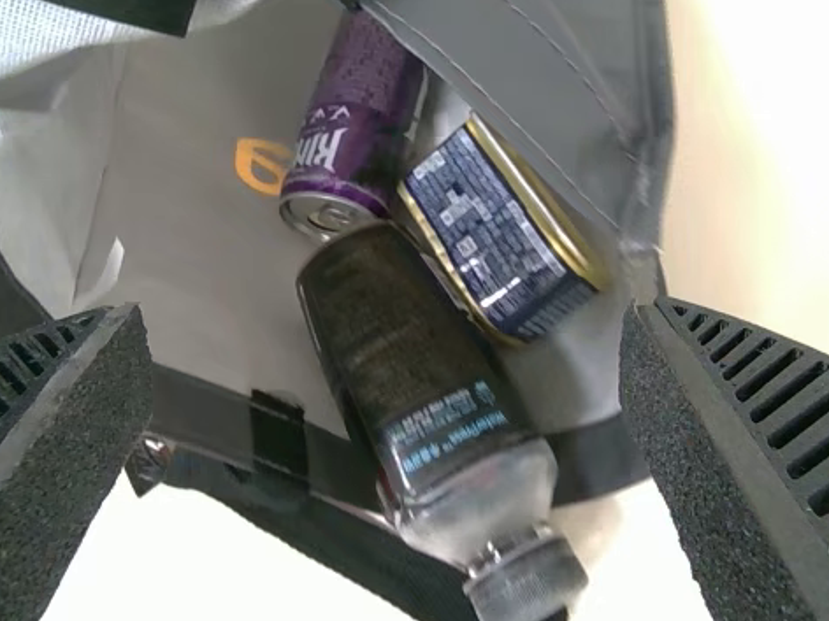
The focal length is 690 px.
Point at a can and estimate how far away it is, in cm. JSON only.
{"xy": [338, 188], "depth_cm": 30.9}
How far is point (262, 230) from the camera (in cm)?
33.8
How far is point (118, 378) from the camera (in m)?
0.10
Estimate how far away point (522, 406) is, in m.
0.25
